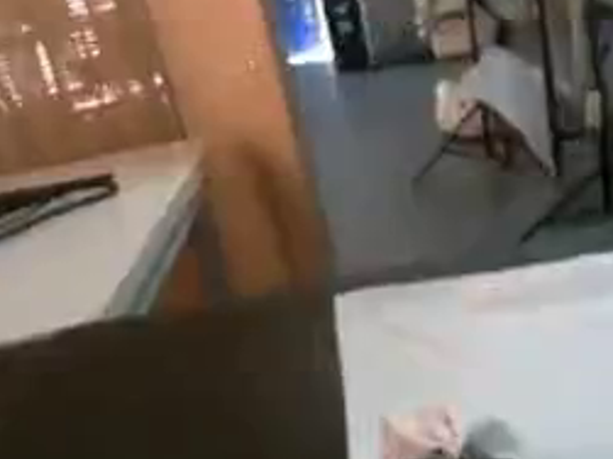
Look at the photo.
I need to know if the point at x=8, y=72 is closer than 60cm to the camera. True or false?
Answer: False.
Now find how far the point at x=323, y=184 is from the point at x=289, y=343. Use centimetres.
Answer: 319.7
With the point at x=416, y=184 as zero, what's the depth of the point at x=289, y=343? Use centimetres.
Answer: -289.1
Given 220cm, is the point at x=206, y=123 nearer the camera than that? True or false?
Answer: True.
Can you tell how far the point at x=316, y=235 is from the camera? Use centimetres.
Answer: 102.0
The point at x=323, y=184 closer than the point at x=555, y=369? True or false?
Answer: False.
